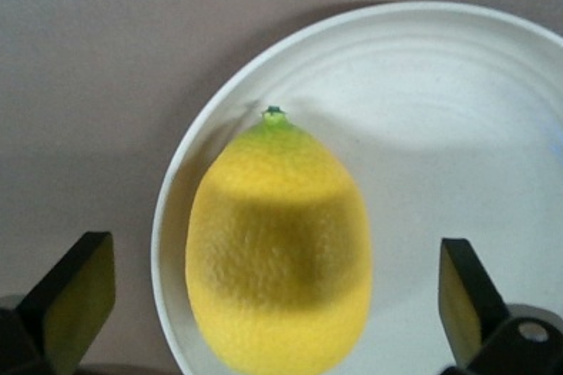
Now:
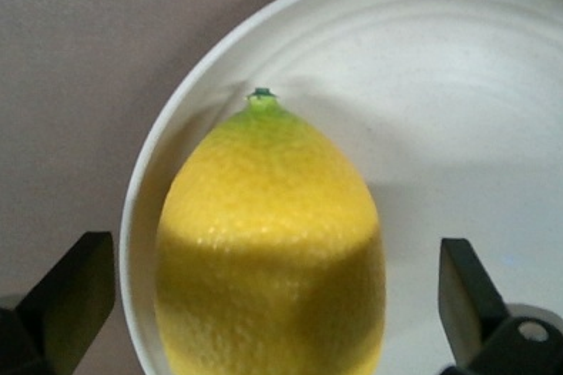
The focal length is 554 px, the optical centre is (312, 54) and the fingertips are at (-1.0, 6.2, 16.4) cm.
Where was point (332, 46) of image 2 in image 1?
[329, 72]
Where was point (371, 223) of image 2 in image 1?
[361, 216]
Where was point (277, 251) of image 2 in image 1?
[289, 236]
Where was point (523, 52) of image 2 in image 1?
[483, 80]
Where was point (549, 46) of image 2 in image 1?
[503, 76]
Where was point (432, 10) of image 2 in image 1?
[411, 45]
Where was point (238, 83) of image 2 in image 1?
[252, 102]
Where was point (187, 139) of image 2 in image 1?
[211, 146]
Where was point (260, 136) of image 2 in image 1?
[274, 145]
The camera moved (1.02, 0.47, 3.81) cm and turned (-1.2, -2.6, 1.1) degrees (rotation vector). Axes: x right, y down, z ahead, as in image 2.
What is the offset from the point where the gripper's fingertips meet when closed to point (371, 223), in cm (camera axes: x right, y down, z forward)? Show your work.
Same point in image 1: (361, 216)
Lens distortion: small
Without the rotation = (361, 216) rotated by (1.2, 2.6, -1.1) degrees = (389, 203)
Shift in y = 203 - 223 = -20 px
Pixels from centre = 203 - 54 = 149 px
Depth = (focal length * move down - pixels from centre * move ahead) / shift = (554 * 0.47 - 149 * 3.81) / (-20) = (260.38 - 567.69) / (-20) = -307.31 / (-20) = 15.4 cm
Right of the camera = (x - centre x) * depth / focal length = (371 - 312) * 15.4 / 554 = 1.6 cm
Down from the camera = (y - centre y) * depth / focal length = (223 - 54) * 15.4 / 554 = 4.7 cm
Offset = (right, down, depth) - fingertips = (1.6, 4.7, 15.4) - (-1.0, 6.2, 16.4) = (2.6, -1.5, -1.0) cm
If I closed now, would that point be between the fingertips? maybe
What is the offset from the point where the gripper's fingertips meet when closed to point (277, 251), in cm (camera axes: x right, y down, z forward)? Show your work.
Same point in image 1: (289, 236)
Lens distortion: small
Without the rotation = (289, 236) rotated by (1.2, 2.6, -1.1) degrees = (318, 223)
Shift in x = 318 - 277 = 41 px
Pixels from centre = 318 - 312 = 6 px
Depth = (focal length * move right - pixels from centre * move ahead) / shift = (554 * 1.02 - 6 * 3.81) / 41 = (565.08 - 22.86) / 41 = 542.22 / 41 = 13.2 cm
Right of the camera = (x - centre x) * depth / focal length = (277 - 312) * 13.2 / 554 = -0.8 cm
Down from the camera = (y - centre y) * depth / focal length = (251 - 54) * 13.2 / 554 = 4.7 cm
Offset = (right, down, depth) - fingertips = (-0.8, 4.7, 13.2) - (-1.0, 6.2, 16.4) = (0.2, -1.5, -3.2) cm
If I closed now, would that point be between the fingertips? maybe
